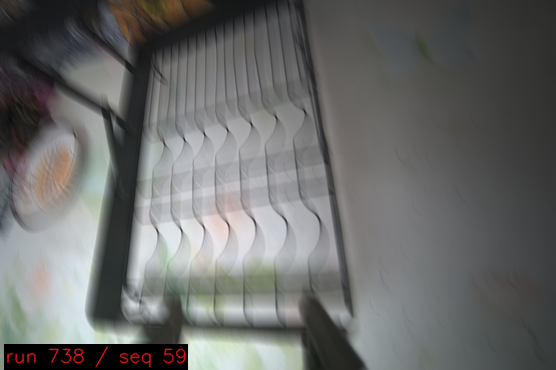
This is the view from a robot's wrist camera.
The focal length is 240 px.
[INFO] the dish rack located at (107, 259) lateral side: left
